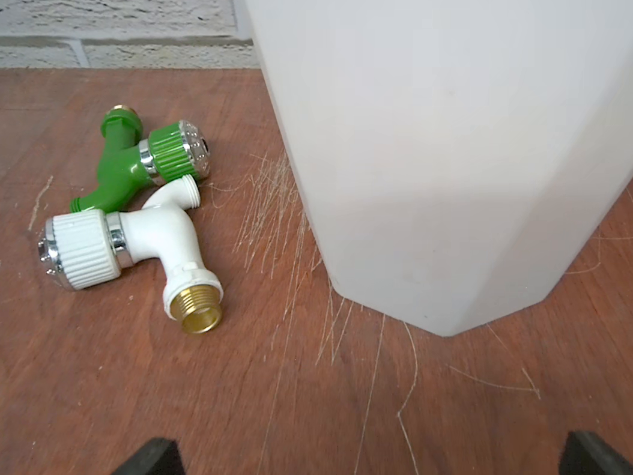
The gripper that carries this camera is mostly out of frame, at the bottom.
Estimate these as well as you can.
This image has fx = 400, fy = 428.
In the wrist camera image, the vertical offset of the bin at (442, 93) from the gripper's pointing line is 0.069m up.
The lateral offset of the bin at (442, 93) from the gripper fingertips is 0.017m to the right.
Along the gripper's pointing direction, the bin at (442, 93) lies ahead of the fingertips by 0.052m.
